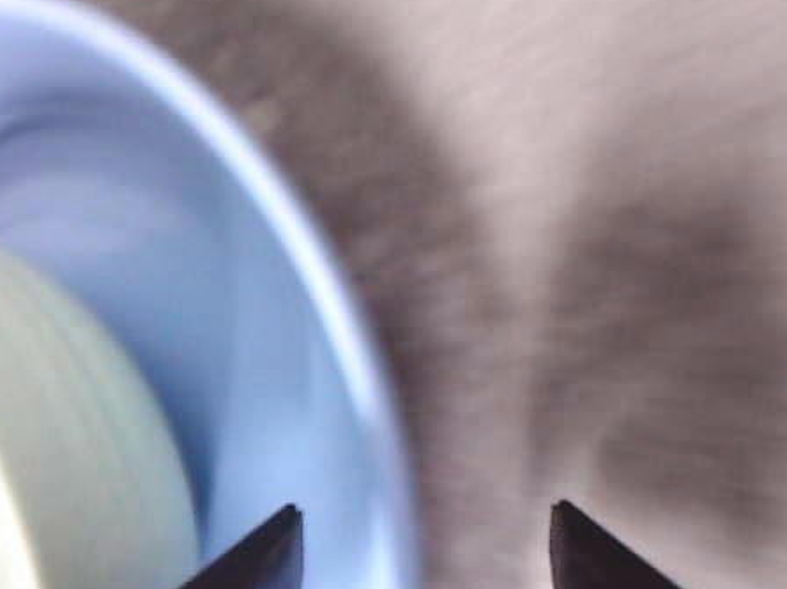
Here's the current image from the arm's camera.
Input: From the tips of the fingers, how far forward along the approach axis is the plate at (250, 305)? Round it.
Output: 5 cm
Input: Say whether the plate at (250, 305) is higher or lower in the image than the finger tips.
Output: higher
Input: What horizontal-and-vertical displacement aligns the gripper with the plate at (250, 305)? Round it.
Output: left by 4 cm, then up by 2 cm
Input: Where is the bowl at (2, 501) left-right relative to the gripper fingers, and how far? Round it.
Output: left by 6 cm
